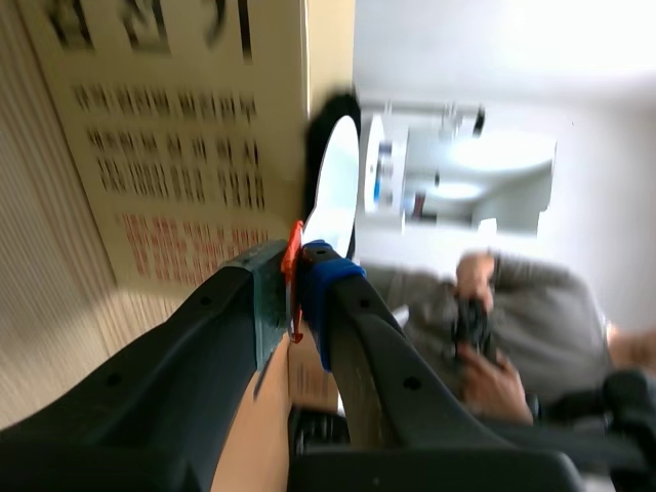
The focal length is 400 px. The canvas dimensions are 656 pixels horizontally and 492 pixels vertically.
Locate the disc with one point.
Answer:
(334,178)

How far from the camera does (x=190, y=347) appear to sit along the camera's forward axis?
7.1 cm

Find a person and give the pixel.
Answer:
[491, 309]

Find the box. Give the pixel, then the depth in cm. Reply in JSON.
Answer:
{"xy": [174, 134], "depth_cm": 14.9}

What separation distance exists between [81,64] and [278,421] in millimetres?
577

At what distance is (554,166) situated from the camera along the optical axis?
95.62 inches

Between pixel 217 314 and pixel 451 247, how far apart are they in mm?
2594

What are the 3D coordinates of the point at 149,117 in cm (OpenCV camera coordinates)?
(-6.8, -4.7, 14.7)

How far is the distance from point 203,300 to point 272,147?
0.247ft

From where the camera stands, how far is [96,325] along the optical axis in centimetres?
19.8

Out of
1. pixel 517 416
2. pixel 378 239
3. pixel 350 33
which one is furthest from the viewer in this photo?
pixel 378 239

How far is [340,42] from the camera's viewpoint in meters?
0.172

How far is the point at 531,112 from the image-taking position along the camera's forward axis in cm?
244.4

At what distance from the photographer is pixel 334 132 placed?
0.144 metres

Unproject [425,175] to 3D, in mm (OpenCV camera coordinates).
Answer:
(618, -458, 2694)

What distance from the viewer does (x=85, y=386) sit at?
0.194 ft

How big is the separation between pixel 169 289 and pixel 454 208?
2.642 metres

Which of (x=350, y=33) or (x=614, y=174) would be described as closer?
(x=350, y=33)

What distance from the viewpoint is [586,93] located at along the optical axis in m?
2.210

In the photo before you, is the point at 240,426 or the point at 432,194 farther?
the point at 432,194
